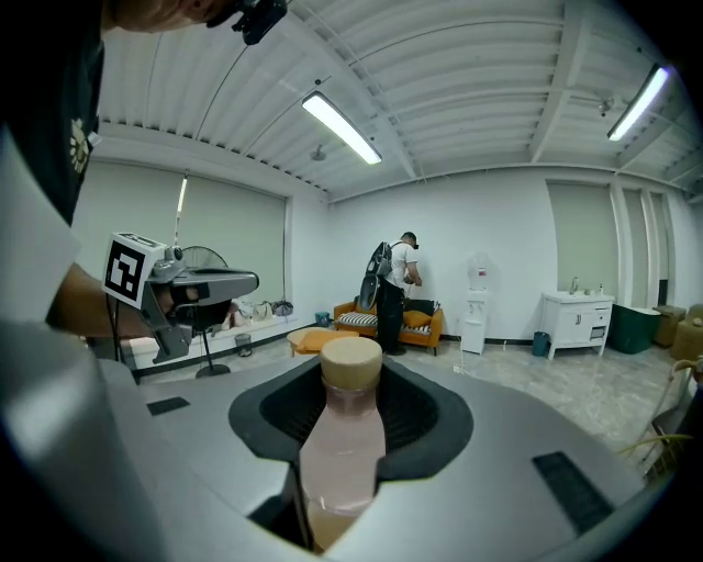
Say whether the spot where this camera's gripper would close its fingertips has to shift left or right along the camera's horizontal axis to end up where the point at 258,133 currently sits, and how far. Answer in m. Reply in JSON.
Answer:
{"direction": "left", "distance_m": 1.163}

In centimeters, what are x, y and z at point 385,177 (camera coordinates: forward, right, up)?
(275.4, 59.0, 180.2)

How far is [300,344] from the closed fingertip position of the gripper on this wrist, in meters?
1.41

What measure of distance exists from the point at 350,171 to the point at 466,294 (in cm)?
272.0

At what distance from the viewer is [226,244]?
2164mm

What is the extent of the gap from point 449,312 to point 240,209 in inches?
146.85

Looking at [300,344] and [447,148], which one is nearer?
[300,344]

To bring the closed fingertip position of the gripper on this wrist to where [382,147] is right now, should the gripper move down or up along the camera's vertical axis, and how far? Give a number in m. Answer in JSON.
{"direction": "up", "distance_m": 1.881}

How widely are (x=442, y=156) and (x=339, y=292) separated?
311.0 centimetres

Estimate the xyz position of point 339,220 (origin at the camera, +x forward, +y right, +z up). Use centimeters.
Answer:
(350.2, -27.0, 121.8)

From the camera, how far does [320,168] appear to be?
254.0cm

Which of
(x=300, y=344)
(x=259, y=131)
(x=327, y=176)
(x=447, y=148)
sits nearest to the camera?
(x=300, y=344)

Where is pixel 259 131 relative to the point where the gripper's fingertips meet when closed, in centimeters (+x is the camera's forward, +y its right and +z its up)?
(140.8, -113.4, 184.5)

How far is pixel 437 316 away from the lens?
7.043 feet

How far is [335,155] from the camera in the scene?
2198mm

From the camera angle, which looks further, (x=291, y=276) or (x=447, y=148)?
(x=291, y=276)

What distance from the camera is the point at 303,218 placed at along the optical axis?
3.07 metres

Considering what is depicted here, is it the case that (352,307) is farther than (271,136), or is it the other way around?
(352,307)

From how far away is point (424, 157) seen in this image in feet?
7.08

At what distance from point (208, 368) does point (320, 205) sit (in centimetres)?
340.9

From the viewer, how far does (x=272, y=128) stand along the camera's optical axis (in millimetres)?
1521

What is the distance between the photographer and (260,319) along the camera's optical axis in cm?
247.8

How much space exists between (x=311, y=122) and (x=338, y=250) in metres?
2.38

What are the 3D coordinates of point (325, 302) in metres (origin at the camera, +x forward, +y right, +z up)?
(3.661, -0.594, -0.577)

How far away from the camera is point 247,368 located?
174.3 centimetres

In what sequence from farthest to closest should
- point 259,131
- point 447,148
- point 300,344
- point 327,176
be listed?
point 327,176, point 447,148, point 259,131, point 300,344

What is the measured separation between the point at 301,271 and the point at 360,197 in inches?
75.09
